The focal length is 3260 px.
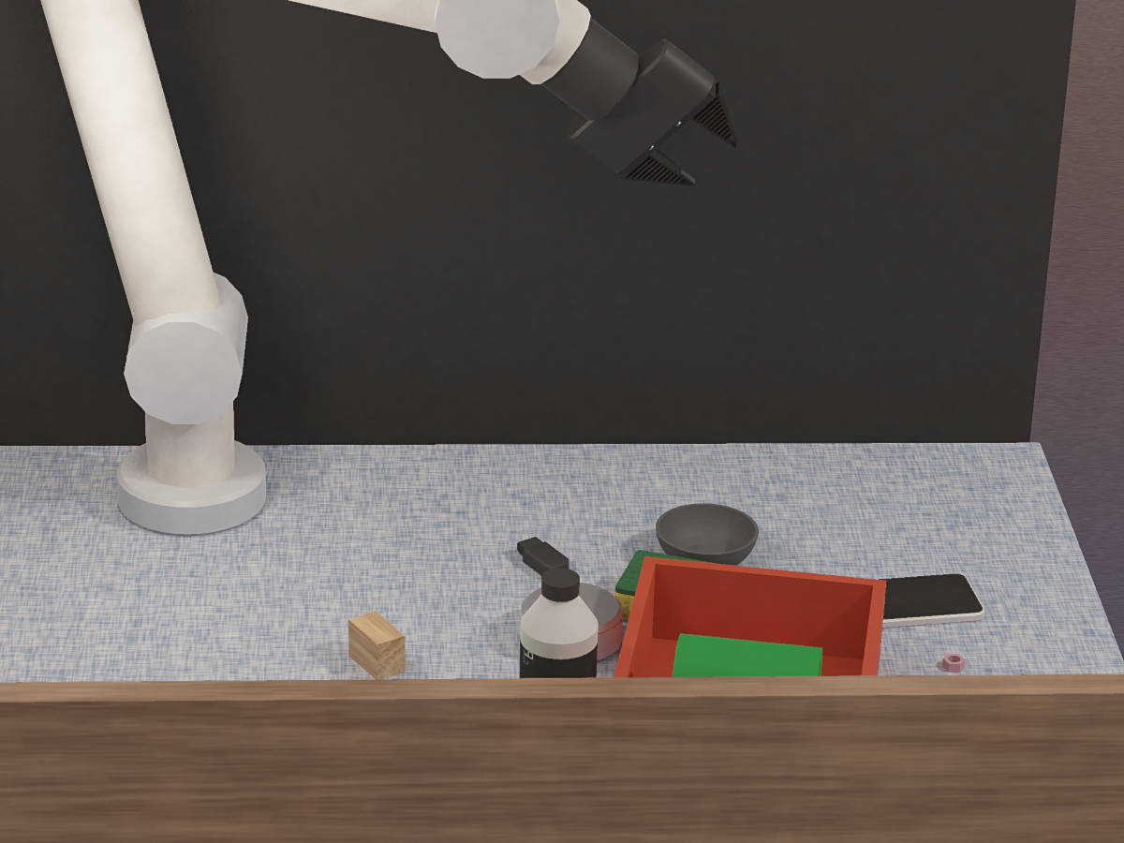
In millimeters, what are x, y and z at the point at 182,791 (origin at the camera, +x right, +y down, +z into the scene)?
(-210, 205, 1808)

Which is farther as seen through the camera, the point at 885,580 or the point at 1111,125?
the point at 1111,125

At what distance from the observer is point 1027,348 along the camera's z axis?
3111 mm

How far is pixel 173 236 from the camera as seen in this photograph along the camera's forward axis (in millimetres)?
2761

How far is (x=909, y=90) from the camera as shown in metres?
2.979

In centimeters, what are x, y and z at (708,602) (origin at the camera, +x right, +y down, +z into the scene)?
(12.1, 15.0, 270.3)

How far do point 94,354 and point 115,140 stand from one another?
393 mm

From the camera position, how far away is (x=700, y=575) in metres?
2.693

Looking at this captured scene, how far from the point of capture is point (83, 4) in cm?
265.5

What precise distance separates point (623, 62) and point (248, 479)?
20.13 inches

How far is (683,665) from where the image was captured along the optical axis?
2.507 meters

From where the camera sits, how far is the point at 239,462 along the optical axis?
9.555 feet

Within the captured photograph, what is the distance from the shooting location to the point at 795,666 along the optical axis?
250.2 cm

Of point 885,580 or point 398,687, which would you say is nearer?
point 398,687

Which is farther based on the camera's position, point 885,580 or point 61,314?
point 61,314

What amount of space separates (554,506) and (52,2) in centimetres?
64.2

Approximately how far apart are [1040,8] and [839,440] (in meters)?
0.468
